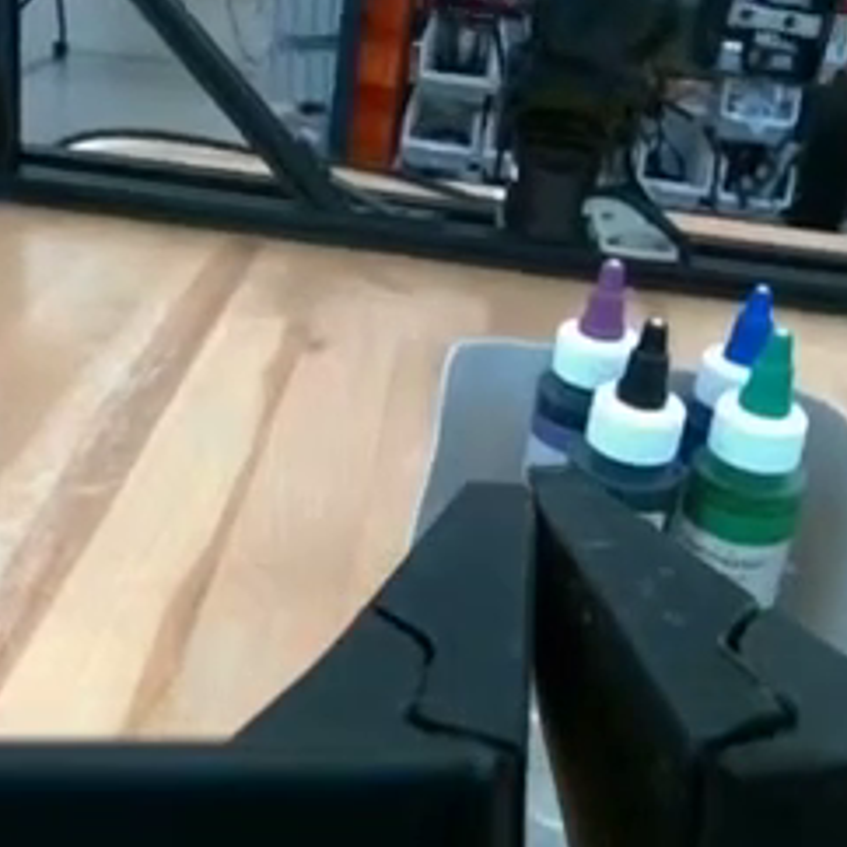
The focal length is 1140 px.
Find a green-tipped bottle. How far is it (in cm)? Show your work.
Position in the image: (747, 470)
Edge pixels: (700, 449), (798, 475)
Span in the image = sqrt((798 - 700)**2 + (475 - 449)**2) = 101 px
Actual span ~ 2.9 cm
Depth = focal length * actual span / span in the image = 1140 * 2.9 / 101 = 32.7 cm
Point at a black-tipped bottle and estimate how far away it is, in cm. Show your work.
Position in the image: (631, 449)
Edge pixels: (595, 399), (684, 432)
Span in the image = sqrt((684 - 595)**2 + (432 - 399)**2) = 95 px
Actual span ~ 2.7 cm
Depth = focal length * actual span / span in the image = 1140 * 2.7 / 95 = 32.4 cm
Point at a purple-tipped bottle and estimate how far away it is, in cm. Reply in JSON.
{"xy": [593, 348], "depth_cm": 36.2}
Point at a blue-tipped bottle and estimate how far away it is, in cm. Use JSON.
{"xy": [726, 365], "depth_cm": 36.4}
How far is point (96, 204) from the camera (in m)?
0.719
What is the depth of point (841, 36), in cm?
224.5
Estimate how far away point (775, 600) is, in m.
0.391
